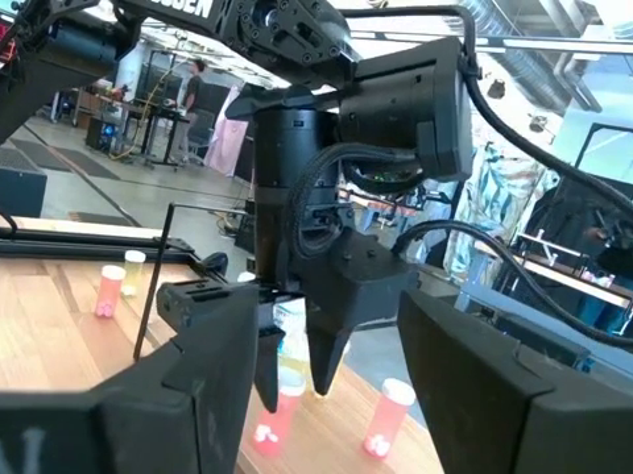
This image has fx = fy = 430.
Query: Compare the spot at (8, 242) with the spot at (106, 100): which one is closer to the camera?
Result: The spot at (8, 242).
Query: Which is nearer in depth, the spot at (325, 348) or the spot at (156, 219)?
Result: The spot at (325, 348) is closer.
Query: In this image, which is closer: the spot at (17, 382) or the spot at (497, 40)?
Result: The spot at (17, 382) is closer to the camera.
Query: Report the depth value at the spot at (187, 127). Roughly is fine.
Result: It's about 4.8 m away.
Query: Measure how far the spot at (497, 40) and the spot at (325, 348) are from each other. Roughly is fine.
Result: ~4.9 m
